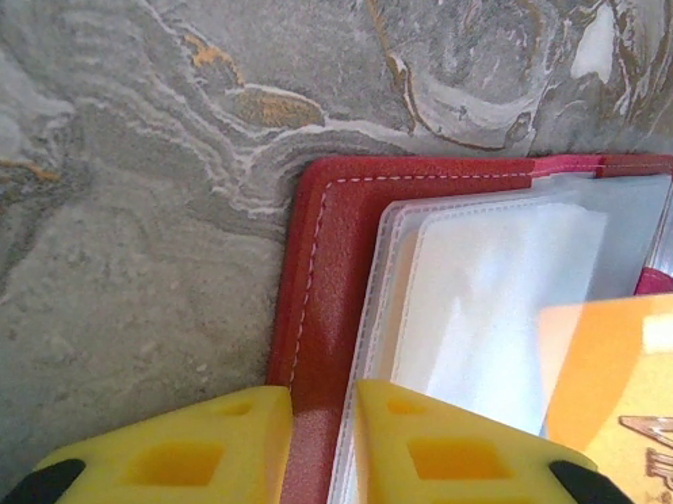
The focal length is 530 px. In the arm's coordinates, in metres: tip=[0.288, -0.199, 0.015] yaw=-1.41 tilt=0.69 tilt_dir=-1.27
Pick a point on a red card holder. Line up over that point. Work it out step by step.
Red card holder: pixel (344, 194)
Going straight down, the gripper lands at: (314, 409)
Gap right in the picture ≈ 0.006 m
Gap up in the picture ≈ 0.038 m
Picture right, in the arm's axes = (cos(yaw), sin(yaw)) = (cos(-1.41), sin(-1.41)) = (0.160, -0.987)
Picture up, in the arm's axes = (-sin(yaw), cos(yaw)) = (0.987, 0.160)
Move = gap right × picture right + gap up × picture up = 0.006 × (0.160, -0.987) + 0.038 × (0.987, 0.160) = (0.038, 0.000) m
Target = tip + move = (0.288, -0.199) + (0.038, 0.000) = (0.326, -0.199) m
Distance to move = √(0.038² + 0.000²) = 0.038 m
Lined up before the move (within 0.02 m)? 0.038 ≥ 0.02, so no
